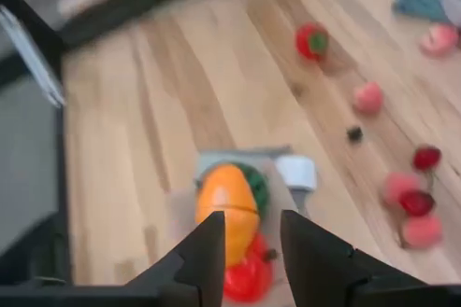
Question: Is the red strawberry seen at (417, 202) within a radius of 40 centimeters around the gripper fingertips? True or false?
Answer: true

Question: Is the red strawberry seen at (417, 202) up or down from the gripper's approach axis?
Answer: down

